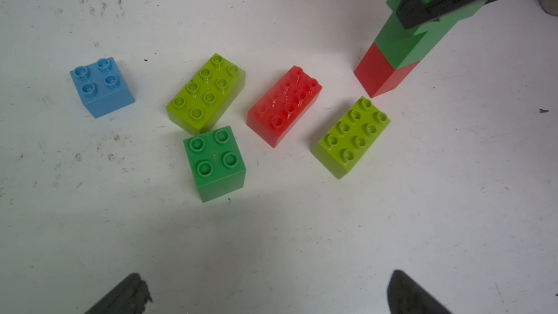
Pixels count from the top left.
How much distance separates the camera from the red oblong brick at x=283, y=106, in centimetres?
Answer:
20.0cm
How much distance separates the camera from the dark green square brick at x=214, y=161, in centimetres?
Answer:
15.3cm
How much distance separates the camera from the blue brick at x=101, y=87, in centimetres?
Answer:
18.3cm
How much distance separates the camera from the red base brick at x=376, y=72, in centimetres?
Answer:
22.3cm
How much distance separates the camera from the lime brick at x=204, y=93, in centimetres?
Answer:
19.4cm
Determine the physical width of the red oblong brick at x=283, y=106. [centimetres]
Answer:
3.2cm
